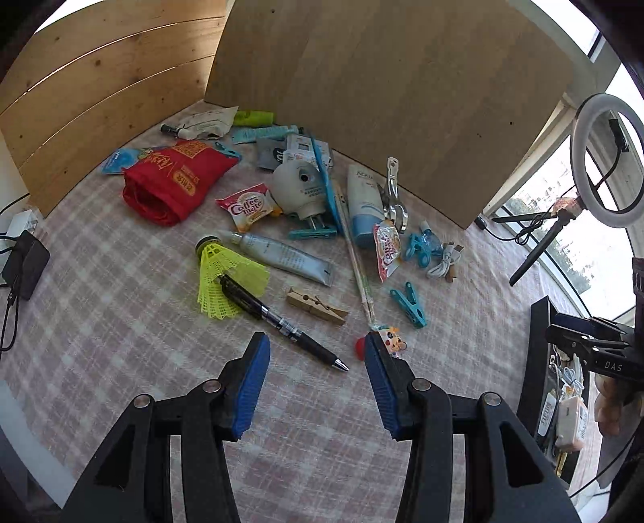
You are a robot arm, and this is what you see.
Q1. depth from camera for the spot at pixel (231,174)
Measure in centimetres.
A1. Approx. 28.0 cm.

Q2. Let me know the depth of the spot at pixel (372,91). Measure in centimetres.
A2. Approx. 28.3 cm.

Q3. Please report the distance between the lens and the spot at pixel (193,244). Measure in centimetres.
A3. Approx. 22.3 cm.

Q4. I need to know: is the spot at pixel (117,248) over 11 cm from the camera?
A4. Yes.

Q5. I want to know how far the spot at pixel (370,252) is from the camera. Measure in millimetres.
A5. Approx. 282 mm.

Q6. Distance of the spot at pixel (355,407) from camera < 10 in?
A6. Yes.

